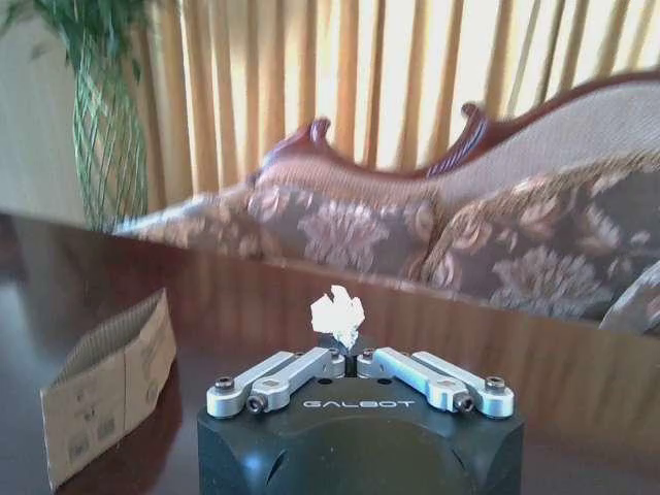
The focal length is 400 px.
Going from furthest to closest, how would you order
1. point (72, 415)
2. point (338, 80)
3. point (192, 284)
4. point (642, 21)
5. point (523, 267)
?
point (338, 80) > point (642, 21) > point (523, 267) > point (192, 284) > point (72, 415)

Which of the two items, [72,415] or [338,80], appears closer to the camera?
[72,415]

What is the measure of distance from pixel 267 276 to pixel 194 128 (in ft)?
7.235

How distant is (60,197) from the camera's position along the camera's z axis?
97.65 inches

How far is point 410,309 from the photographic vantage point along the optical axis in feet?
1.230

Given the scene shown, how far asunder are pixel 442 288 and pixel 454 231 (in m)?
0.178

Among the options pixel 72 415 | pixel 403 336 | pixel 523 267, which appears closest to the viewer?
pixel 72 415

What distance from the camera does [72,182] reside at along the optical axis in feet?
8.269

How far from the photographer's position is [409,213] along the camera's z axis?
1.344m

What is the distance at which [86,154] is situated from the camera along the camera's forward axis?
6.051 ft

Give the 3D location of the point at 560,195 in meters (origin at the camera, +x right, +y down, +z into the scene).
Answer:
(0.660, -0.154, 1.129)

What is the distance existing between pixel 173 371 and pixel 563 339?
1.016 feet

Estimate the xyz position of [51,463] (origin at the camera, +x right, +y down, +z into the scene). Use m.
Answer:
(-0.133, 0.103, 0.194)

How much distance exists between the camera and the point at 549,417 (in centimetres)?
25.4

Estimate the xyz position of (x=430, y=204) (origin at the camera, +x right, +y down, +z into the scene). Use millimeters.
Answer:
(349, -152, 1347)

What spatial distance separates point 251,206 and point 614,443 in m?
1.358

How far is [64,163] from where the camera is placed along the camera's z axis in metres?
2.468

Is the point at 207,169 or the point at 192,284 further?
the point at 207,169

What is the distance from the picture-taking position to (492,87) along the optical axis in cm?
177.8

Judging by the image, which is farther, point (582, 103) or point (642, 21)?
point (642, 21)

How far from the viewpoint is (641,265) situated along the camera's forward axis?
105.7 cm

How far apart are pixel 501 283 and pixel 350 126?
1236mm

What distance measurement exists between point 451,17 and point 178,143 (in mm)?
1660
